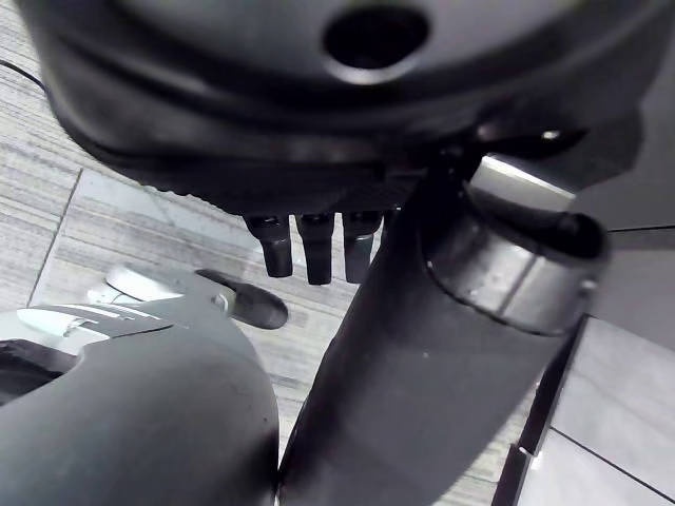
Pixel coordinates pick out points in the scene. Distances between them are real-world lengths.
est. distance the point at column 534, row 424 to the point at column 383, row 186: 85.4 centimeters
farther from lens, the point at column 534, row 424 or the point at column 325, row 246: the point at column 534, row 424
the point at column 320, row 307 distance from viewpoint: 63.9 centimeters
the point at column 325, row 246 → the point at column 261, row 308 length: 41.8 centimeters
the point at column 441, row 486 distance from viewpoint: 7.7 centimeters
the point at column 383, row 186 vs the point at column 261, row 308 nearer camera: the point at column 383, row 186
the point at column 378, row 425 z-depth: 6.8 centimeters
dist the point at column 320, row 307 to the point at column 441, row 486: 57.0 centimeters
